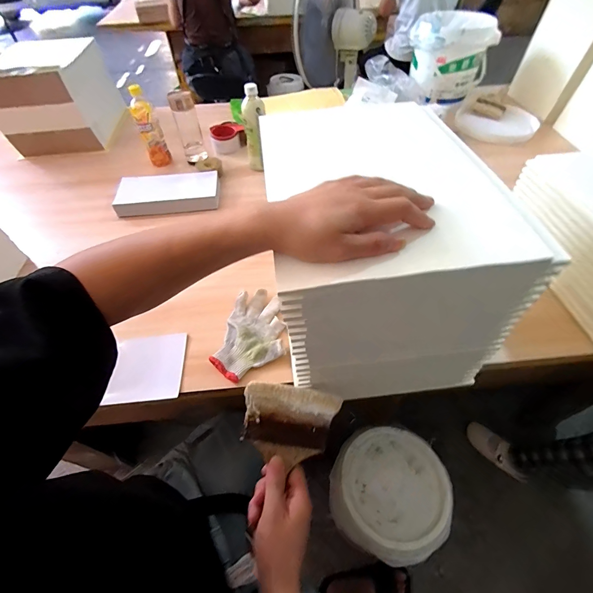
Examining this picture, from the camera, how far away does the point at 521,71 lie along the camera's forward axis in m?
1.146

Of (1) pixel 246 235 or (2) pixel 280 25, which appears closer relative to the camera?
(1) pixel 246 235

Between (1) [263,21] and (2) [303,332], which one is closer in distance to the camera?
(2) [303,332]

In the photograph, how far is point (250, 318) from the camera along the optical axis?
603 mm

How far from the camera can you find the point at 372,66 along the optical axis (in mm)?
1084

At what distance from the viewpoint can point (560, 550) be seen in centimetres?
102.7

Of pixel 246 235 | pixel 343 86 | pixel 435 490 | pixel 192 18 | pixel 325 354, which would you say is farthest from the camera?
pixel 192 18

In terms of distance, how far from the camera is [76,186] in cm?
93.0

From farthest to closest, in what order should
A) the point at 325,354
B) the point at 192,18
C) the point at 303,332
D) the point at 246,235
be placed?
1. the point at 192,18
2. the point at 325,354
3. the point at 303,332
4. the point at 246,235

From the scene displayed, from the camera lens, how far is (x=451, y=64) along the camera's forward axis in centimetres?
102.1

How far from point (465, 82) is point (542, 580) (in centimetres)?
165.8

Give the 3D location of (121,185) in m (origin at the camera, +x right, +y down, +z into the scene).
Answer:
(-0.465, -0.297, 0.835)

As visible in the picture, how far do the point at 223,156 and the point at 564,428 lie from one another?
165.2cm

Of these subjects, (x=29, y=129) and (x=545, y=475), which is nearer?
(x=29, y=129)

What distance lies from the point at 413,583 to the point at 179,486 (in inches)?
33.85

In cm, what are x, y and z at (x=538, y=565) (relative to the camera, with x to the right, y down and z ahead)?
(79.3, 88.1, 102.7)

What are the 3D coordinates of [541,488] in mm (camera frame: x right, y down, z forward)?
(846, 663, 1086)

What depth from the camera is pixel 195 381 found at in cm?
54.0

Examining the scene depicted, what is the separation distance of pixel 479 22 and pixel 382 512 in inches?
57.29

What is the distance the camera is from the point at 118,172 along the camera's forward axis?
0.967m

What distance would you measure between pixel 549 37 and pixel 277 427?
150.8cm

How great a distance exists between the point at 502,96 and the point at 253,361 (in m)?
1.276

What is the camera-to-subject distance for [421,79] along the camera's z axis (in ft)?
3.579
